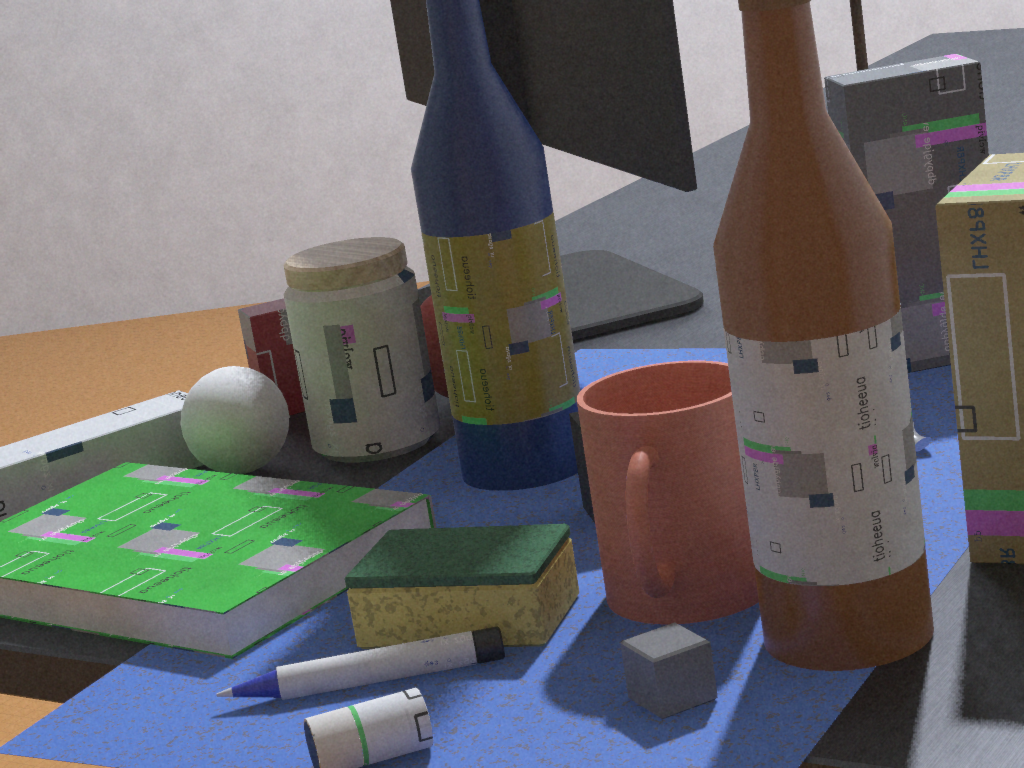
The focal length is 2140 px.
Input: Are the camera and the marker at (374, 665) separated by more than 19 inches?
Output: Yes.
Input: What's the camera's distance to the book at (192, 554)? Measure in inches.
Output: Roughly 44.2 inches.
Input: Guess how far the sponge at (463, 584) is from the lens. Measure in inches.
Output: Roughly 39.4 inches.
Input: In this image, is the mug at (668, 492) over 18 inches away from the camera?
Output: Yes.
